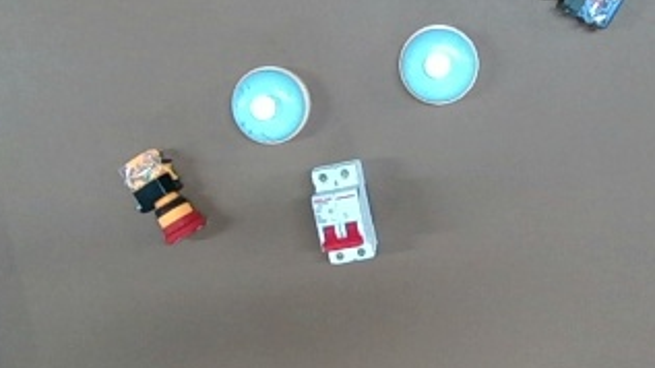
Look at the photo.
> Which is nearer to bumping into the bottom border of the picture: the blue bell or the breaker?
The breaker.
> Which has less clearance from the photo's bottom edge, the blue bell or the breaker?
The breaker.
